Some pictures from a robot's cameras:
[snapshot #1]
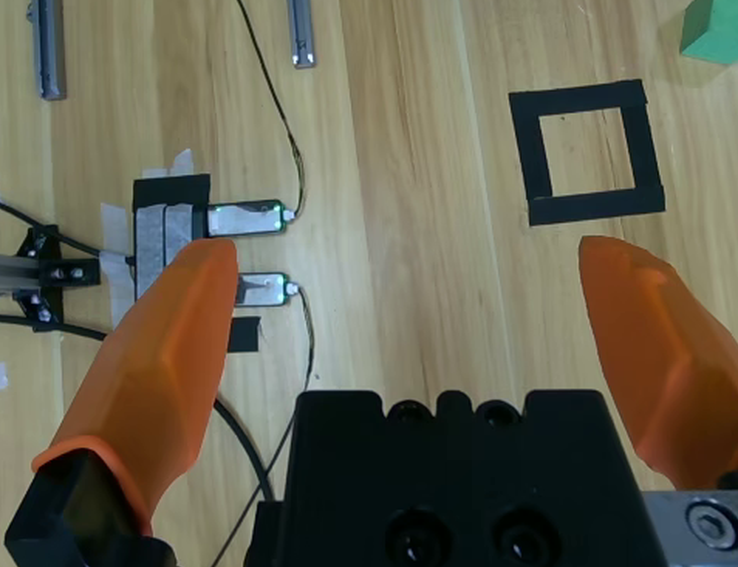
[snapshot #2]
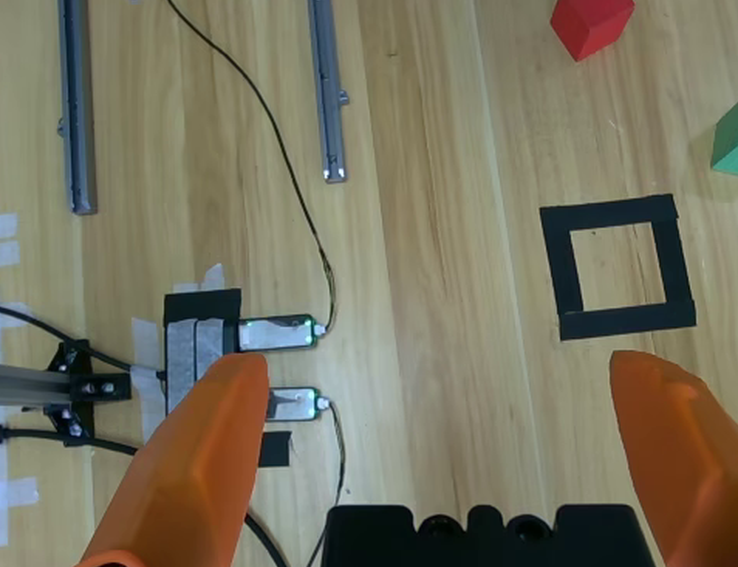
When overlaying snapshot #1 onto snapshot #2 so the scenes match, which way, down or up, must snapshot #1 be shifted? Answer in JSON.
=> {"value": "down"}
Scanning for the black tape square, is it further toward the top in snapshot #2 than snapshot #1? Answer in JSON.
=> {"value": "no"}
